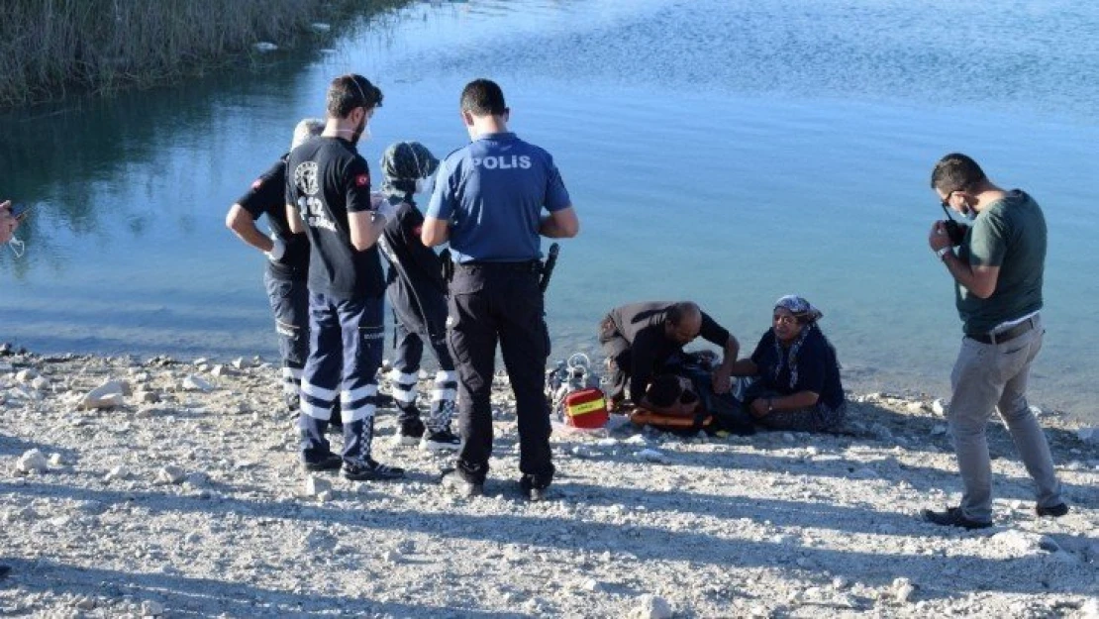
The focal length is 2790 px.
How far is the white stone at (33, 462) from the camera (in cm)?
1330.5
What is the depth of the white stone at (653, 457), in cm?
1528.1
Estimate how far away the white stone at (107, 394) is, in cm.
1629.7
